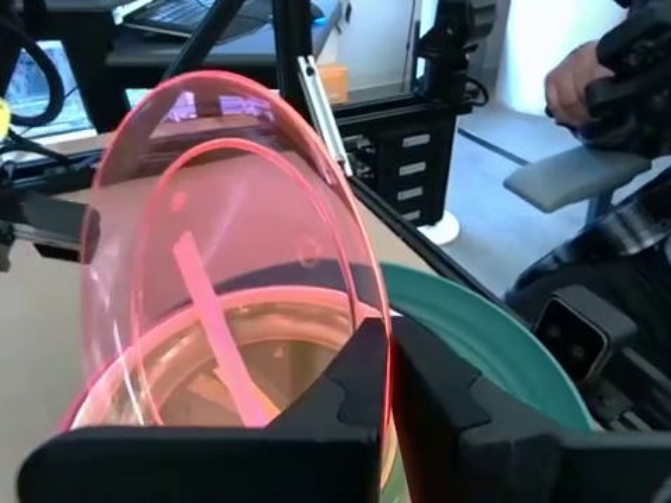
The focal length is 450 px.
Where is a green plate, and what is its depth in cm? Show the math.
Position in the image: (481, 333)
Endpoints: (387, 264), (587, 412)
Span in pixels = √((587 − 387)² + (412 − 264)²) = 249 px
True span ≈ 14.5 cm
Depth = focal length × true span ÷ span in pixels = 450 × 14.5 ÷ 249 = 26.2 cm
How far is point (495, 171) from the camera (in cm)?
241.2
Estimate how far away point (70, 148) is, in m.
0.56
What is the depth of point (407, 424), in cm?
8.4
